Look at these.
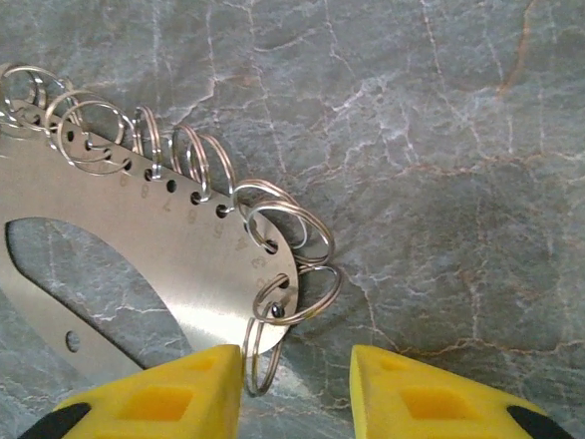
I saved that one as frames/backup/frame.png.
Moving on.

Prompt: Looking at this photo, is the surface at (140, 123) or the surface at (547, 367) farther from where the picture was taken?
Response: The surface at (140, 123).

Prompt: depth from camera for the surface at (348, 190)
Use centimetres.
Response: 9.8 cm.

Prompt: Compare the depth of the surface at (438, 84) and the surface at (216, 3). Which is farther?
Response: The surface at (216, 3).

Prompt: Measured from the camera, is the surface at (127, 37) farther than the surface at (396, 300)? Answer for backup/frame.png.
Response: Yep.

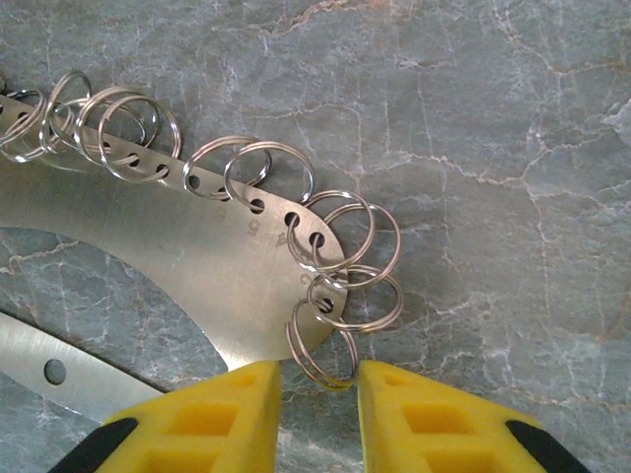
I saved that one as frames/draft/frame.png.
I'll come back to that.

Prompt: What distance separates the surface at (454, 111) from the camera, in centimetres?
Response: 9.7 cm.

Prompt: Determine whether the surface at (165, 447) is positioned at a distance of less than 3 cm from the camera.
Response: Nope.

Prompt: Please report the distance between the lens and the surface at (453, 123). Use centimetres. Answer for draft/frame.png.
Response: 9.7 cm.

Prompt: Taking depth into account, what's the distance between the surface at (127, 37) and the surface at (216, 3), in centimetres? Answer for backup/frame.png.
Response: 3.6 cm.

